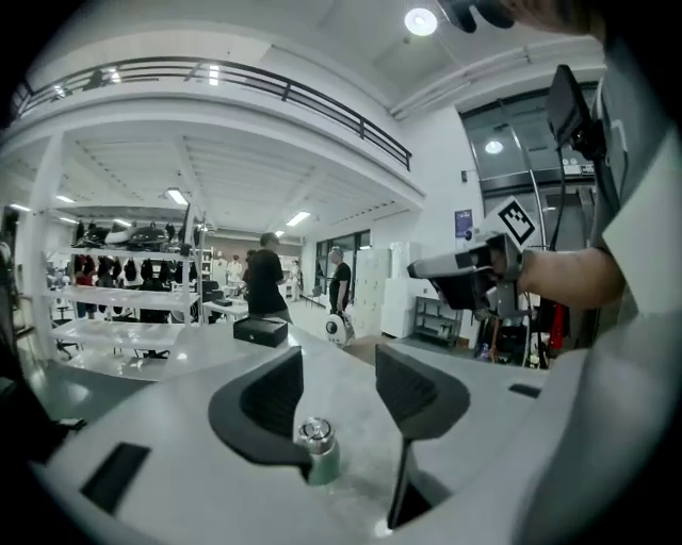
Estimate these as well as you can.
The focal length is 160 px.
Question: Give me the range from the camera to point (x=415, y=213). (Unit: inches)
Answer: Approximately 117.3 in

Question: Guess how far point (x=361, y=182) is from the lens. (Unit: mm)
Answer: Approximately 2118 mm

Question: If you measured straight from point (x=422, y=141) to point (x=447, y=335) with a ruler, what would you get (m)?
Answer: Approximately 3.784 m

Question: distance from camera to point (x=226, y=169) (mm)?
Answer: Approximately 2024 mm

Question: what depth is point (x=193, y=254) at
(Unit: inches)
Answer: Approximately 49.7 in

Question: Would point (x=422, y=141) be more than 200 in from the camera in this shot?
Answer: Nope

